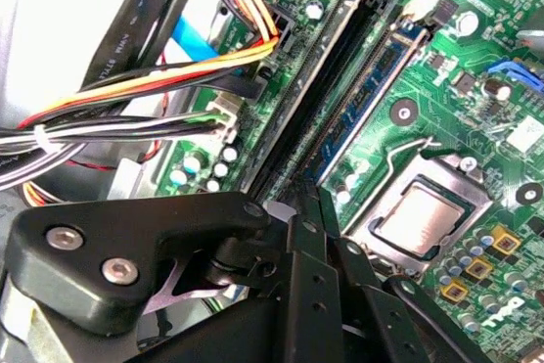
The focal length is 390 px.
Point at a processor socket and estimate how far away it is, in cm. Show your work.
Location: (417, 217)
Opposite edges: (379, 256), (459, 170)
Size in pixels = √((459 − 379)² + (256 − 170)²) = 117 px
True size ≈ 5.6 cm
Distance from the camera = focal length × true size / size in pixels = 390 × 5.6 / 117 = 18.7 cm
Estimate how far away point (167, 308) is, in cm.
24.8
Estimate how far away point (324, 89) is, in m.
0.160
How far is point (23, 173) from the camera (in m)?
0.131
